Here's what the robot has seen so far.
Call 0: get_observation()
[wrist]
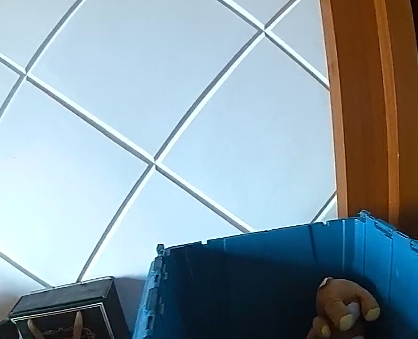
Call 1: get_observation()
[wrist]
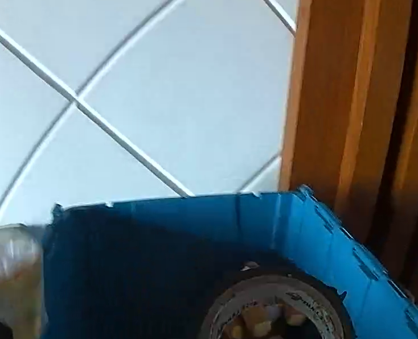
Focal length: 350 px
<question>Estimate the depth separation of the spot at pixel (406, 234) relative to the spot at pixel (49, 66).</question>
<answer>12.3cm.</answer>
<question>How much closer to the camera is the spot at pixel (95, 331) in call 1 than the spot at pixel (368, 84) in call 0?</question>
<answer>24.2cm.</answer>
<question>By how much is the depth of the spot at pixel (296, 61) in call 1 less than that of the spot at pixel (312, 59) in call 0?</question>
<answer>19.6cm.</answer>
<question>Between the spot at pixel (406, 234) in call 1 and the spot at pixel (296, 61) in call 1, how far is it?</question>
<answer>51.1cm.</answer>
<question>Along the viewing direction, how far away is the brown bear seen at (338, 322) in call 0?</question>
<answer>49.0cm.</answer>
